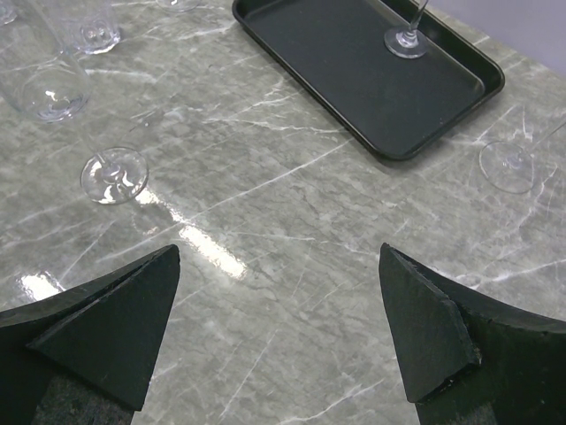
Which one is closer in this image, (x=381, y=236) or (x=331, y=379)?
(x=331, y=379)

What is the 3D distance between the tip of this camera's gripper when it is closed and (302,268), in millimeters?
218

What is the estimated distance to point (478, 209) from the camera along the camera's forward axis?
1.328ft

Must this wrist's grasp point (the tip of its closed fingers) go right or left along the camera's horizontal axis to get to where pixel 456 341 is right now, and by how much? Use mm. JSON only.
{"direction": "right", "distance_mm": 43}

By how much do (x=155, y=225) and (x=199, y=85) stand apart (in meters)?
0.199

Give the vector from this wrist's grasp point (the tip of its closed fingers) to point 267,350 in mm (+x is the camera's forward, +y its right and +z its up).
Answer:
(179, -16, -113)

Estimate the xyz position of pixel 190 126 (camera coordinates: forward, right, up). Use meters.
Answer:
(0.427, -0.122, 0.104)

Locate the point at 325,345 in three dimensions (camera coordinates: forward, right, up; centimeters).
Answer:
(33.3, 3.5, -12.9)

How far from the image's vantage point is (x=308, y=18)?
0.519 m

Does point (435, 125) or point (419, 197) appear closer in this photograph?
point (419, 197)

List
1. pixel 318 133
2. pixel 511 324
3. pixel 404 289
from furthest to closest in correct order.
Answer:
1. pixel 318 133
2. pixel 404 289
3. pixel 511 324

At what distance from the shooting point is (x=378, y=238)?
1.251 feet

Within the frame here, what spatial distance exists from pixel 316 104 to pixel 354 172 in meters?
0.110

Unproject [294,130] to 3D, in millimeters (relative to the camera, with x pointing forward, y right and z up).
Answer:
(433, 7, 100)

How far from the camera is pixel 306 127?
0.436 m

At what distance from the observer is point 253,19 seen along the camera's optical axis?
20.03 inches

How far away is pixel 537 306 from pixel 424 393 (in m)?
0.349

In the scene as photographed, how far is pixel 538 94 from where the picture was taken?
48.7cm

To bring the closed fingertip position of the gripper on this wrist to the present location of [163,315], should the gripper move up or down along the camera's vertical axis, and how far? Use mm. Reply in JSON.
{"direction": "down", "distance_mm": 21}

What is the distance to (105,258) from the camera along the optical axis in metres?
0.354

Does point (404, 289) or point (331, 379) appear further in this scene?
point (331, 379)

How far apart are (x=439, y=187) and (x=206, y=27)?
0.389 m

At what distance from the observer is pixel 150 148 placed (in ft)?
1.344

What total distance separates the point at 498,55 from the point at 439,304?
1.869 ft

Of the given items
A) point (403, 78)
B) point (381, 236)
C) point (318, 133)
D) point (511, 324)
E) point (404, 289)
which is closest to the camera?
point (511, 324)

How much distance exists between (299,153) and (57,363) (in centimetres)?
36.7

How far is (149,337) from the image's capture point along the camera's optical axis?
11.8cm
